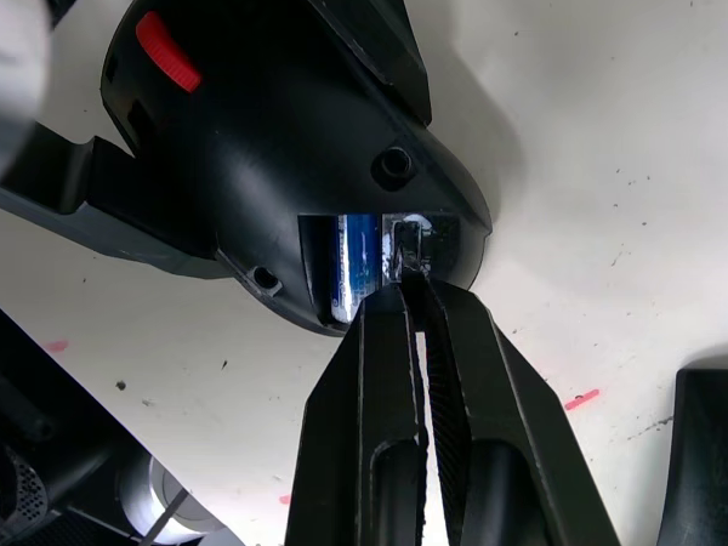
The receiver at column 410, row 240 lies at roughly 12.0 centimetres from the camera.
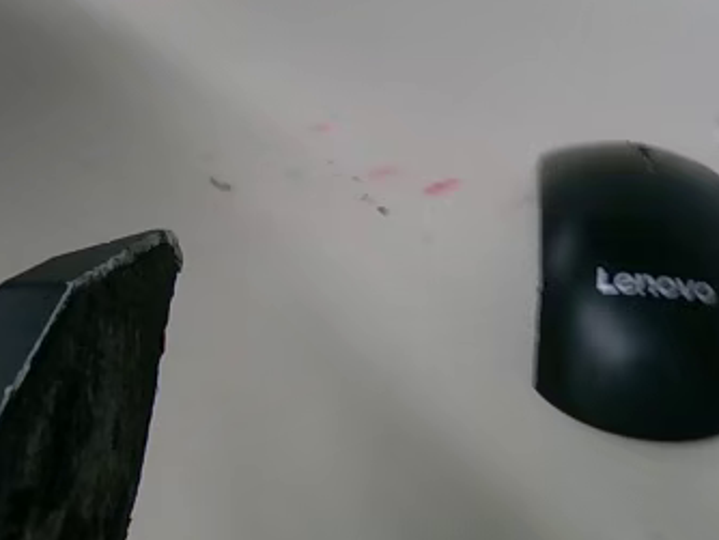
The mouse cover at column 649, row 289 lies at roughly 19.3 centimetres from the camera.
